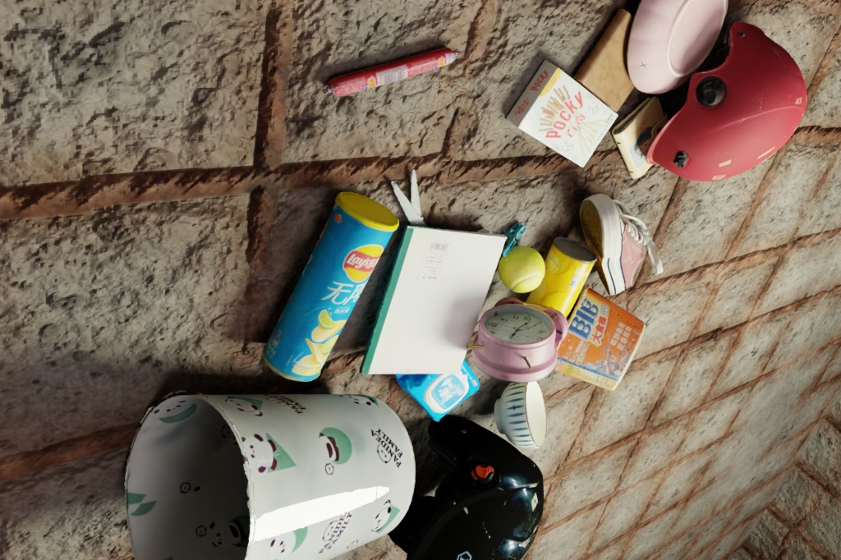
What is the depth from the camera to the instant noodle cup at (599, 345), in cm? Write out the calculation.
Edges: (614, 303), (582, 381)
Real span parallel to the image plane: about 13.3 cm
Span in the image = sqrt((614 - 582)^2 + (381 - 303)^2) = 84 px
Focal length: about 750 px
Distance = focal length * real span / span in the image = 750 * 13.3 / 84 = 118.8 cm
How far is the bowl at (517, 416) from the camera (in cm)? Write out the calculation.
Edges: (523, 382), (523, 451)
Real span parallel to the image plane: about 11.4 cm
Span in the image = 451 - 382 = 69 px
Distance = focal length * real span / span in the image = 750 * 11.4 / 69 = 123.9 cm
